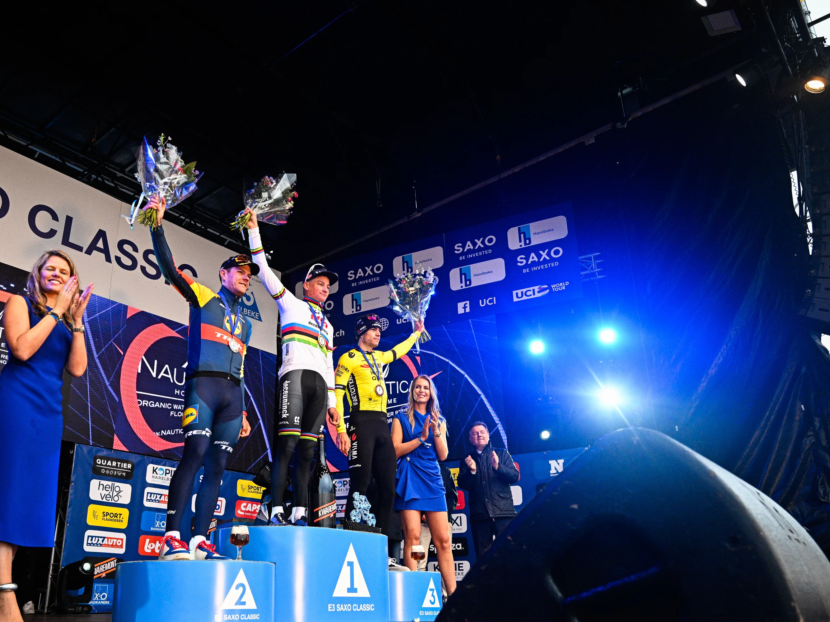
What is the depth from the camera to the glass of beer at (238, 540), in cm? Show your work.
Edge pixels: (239, 525), (239, 560)
Physical size across the view ≈ 17.8 cm
Size in pixels = 560 - 525 = 35 px
Focal length ≈ 630 px
Distance from the camera = focal length * physical size / size in pixels = 630 * 17.8 / 35 = 320.4 cm
